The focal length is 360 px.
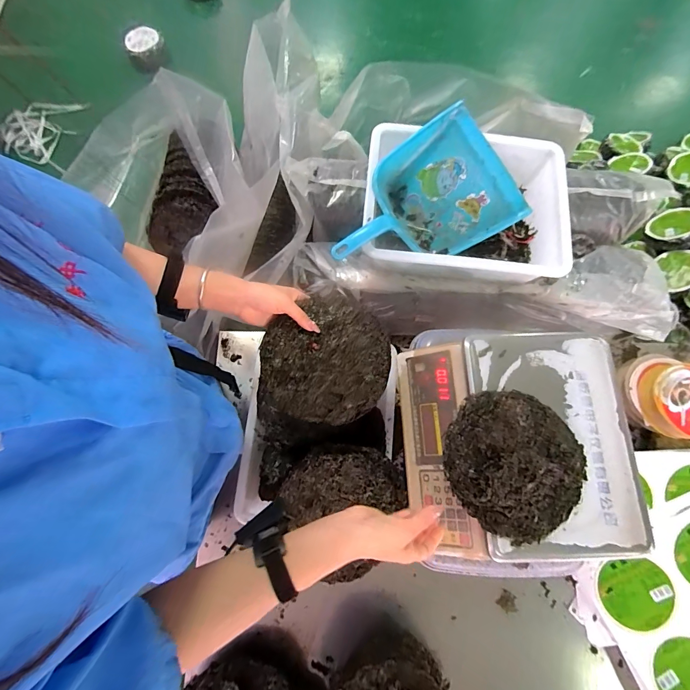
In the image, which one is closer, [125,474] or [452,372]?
[125,474]

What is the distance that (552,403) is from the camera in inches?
21.35

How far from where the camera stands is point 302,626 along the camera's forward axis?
0.70 m

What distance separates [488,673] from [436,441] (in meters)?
0.50

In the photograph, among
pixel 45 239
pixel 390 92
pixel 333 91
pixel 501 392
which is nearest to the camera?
pixel 45 239

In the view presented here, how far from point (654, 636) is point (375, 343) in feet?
2.54

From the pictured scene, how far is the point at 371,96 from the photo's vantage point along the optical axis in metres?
0.91

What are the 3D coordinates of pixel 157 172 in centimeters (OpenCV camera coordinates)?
(-50.4, -46.3, 97.8)

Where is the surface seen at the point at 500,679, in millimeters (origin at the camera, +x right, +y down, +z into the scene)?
(294, 633, 688)

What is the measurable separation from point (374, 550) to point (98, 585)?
279 millimetres

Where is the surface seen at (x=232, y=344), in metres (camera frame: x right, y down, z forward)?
(-0.257, -0.001, 0.829)

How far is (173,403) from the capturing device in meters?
0.32

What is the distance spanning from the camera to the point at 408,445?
614 mm

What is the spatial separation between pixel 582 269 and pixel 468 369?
362 mm

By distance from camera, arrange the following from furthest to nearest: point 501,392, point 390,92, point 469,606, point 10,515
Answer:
point 390,92, point 469,606, point 501,392, point 10,515

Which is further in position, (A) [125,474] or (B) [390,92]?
(B) [390,92]

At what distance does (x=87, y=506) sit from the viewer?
0.789ft

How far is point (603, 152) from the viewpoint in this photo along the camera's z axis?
1458 mm

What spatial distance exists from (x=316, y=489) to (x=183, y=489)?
298 millimetres

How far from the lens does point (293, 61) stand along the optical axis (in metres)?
0.85

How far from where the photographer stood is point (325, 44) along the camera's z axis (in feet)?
5.61

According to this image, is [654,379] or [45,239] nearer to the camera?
[45,239]

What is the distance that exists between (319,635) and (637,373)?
822 millimetres
